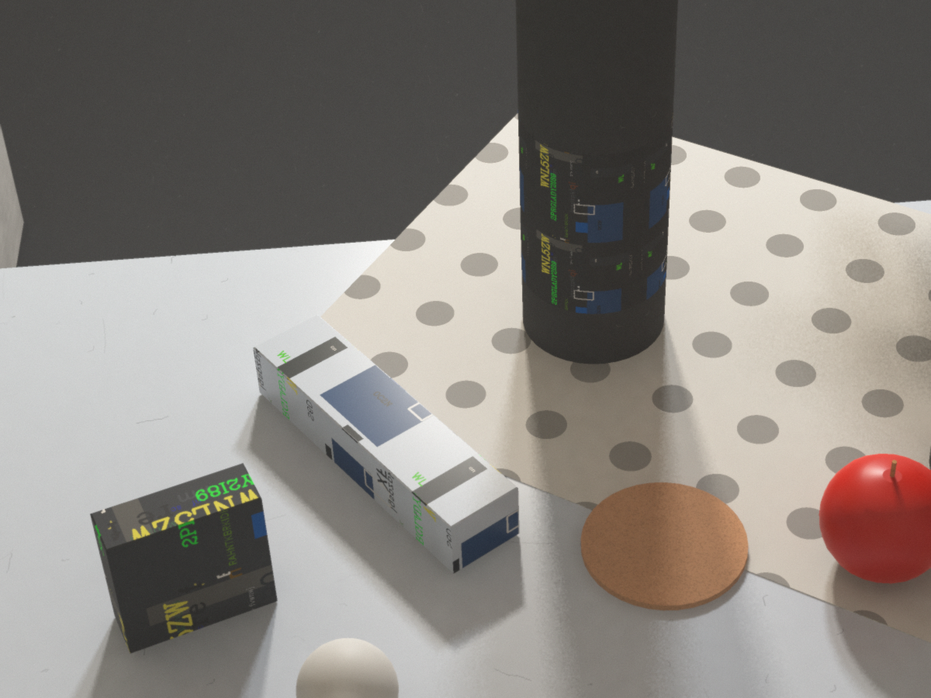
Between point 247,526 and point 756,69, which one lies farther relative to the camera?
point 756,69

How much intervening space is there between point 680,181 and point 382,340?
0.249 m

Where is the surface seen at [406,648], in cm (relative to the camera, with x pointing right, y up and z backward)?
(-3.1, -15.6, -99.7)

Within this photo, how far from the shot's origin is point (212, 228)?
273.6 cm

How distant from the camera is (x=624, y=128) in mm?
1044

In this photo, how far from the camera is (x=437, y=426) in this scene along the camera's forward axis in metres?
1.067

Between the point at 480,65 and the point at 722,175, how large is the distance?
177.0cm

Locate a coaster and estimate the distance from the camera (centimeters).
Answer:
(664,546), 103.8 centimeters

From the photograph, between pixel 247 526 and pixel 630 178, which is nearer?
pixel 247 526

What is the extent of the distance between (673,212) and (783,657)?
1.236 ft

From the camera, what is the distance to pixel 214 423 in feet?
3.707

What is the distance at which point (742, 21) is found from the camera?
10.150 feet

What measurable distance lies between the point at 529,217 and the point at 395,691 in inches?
12.12

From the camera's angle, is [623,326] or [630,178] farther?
[623,326]

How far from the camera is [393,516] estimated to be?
41.92 inches

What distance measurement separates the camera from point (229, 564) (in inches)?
39.00

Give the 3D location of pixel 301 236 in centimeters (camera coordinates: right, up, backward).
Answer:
(-23.3, 16.0, -271.4)

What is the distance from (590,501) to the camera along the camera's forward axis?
107.1 cm
